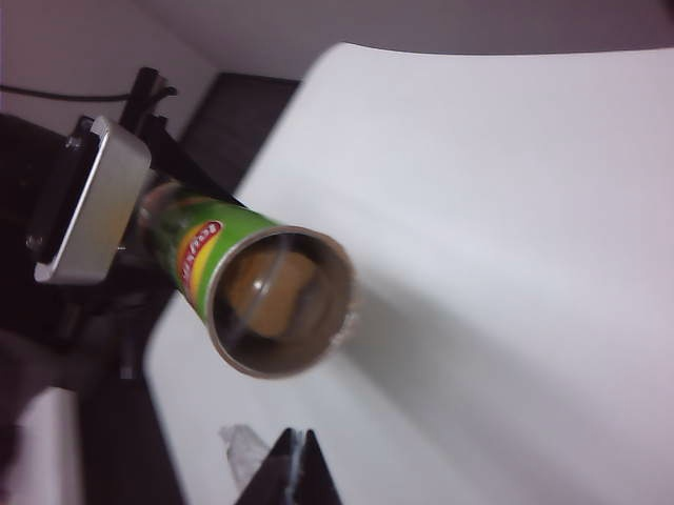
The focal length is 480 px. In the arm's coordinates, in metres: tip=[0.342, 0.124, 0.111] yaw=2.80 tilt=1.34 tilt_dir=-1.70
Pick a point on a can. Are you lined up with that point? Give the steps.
Can: at (268, 284)
Spot straight below the gripper: below the picture
Error right in the picture ≈ -0.079 m
Error up in the picture ≈ 0.099 m
Picture right, in the arm's axes = (cos(yaw), sin(yaw)) = (cos(2.80), sin(2.80)) = (-0.942, 0.335)
Picture up, in the arm's axes = (-sin(yaw), cos(yaw)) = (-0.335, -0.942)
Move = error right × picture right + error up × picture up = -0.079 × (-0.942, 0.335) + 0.099 × (-0.335, -0.942) = (0.041, -0.120) m
Target = tip + move = (0.342, 0.124) + (0.041, -0.120) = (0.383, 0.004) m
Length of the move = √(0.041² + (-0.120)²) = 0.127 m
Lined up (within 0.02 m)? 0.127 ≥ 0.02, so no
